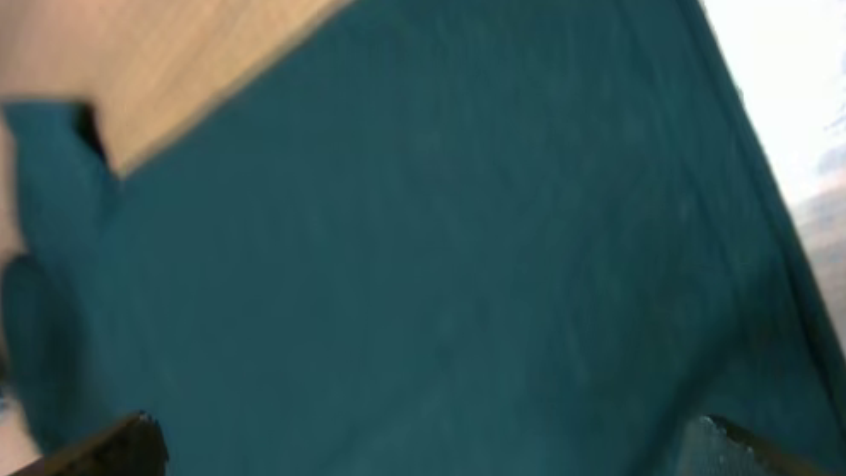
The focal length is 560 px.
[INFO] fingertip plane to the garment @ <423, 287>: 16.0 cm
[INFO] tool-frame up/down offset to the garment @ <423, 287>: 5.9 cm down
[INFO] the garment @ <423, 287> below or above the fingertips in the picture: above
